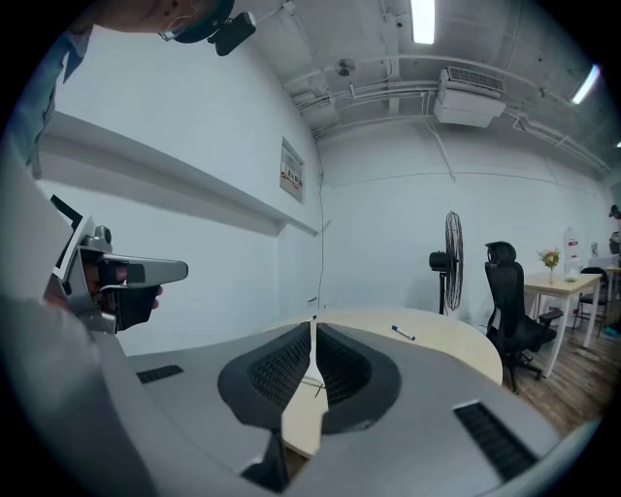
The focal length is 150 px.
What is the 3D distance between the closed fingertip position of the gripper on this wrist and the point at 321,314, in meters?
0.91

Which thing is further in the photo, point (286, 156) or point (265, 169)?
point (286, 156)

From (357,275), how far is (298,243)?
83.6 cm

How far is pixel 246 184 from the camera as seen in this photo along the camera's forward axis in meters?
0.76

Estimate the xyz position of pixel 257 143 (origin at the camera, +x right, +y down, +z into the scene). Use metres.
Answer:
(-0.388, -0.722, 0.842)

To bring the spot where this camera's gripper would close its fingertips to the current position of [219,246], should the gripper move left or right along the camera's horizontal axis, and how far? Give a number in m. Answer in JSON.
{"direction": "left", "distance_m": 0.539}

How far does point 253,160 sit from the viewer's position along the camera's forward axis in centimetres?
81.4

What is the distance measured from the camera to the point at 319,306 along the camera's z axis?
5.829ft

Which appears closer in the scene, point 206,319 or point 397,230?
point 206,319

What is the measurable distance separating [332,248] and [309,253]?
14.68 inches

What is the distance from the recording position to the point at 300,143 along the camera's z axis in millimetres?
1487

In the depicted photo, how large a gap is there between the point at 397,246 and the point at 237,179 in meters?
1.69

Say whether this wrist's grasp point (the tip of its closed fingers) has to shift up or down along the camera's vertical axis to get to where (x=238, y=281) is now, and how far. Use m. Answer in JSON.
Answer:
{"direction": "down", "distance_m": 0.163}

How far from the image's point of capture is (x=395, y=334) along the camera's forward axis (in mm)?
565

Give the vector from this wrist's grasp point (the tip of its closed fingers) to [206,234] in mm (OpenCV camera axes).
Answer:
(-575, -129, 579)

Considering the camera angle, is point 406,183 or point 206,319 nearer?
point 206,319

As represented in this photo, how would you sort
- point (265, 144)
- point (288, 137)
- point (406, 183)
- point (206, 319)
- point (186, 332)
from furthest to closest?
1. point (406, 183)
2. point (288, 137)
3. point (265, 144)
4. point (206, 319)
5. point (186, 332)

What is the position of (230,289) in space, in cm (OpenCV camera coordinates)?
(-51.2, 25.3, 80.9)

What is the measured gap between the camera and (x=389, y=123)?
1.65m

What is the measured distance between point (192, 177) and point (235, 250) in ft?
1.62

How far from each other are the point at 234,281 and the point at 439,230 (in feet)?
6.85

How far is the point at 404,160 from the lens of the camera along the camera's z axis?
1.59 m

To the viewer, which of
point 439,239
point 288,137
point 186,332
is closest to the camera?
point 186,332

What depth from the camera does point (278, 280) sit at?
4.107ft

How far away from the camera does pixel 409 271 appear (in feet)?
4.96

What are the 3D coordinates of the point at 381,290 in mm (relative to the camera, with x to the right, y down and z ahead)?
(802, 501, 1616)

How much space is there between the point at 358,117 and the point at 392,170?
39.43 inches
